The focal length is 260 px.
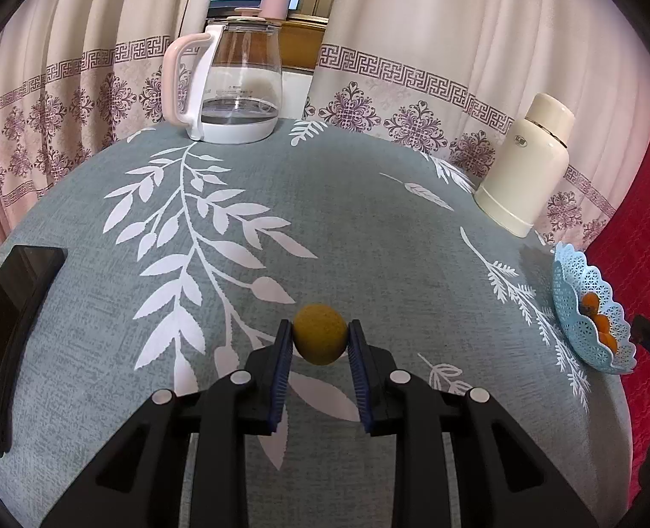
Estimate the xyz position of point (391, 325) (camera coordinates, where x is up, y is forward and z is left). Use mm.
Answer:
(-41, 169, -45)

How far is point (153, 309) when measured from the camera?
0.13 meters

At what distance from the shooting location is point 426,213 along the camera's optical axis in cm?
29.1

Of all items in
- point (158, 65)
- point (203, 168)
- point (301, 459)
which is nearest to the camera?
point (301, 459)

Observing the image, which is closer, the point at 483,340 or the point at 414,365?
the point at 414,365

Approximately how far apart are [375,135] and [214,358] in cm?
54.8

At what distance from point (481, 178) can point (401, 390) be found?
607mm

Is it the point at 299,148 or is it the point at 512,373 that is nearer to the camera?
the point at 512,373

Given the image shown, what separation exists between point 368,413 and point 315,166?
11.67 inches

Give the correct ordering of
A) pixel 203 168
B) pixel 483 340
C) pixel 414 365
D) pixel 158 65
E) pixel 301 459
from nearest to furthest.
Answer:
pixel 301 459 < pixel 414 365 < pixel 483 340 < pixel 203 168 < pixel 158 65

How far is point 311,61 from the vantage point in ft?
1.42

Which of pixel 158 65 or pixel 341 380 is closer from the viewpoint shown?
pixel 341 380

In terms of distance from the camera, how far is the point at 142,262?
15.0 centimetres

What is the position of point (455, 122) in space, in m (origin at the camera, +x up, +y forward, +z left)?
(0.308, 0.461, -0.288)

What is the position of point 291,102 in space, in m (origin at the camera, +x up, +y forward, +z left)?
(0.343, 0.480, 0.068)

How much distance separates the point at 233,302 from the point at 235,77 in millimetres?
311

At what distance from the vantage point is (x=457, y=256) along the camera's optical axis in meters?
0.25

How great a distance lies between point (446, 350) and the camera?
16.3cm

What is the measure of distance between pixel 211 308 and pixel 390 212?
0.21m

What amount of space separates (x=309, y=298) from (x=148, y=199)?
172 millimetres

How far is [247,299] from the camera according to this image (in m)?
0.15

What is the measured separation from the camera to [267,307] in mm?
155

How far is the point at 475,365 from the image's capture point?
157mm
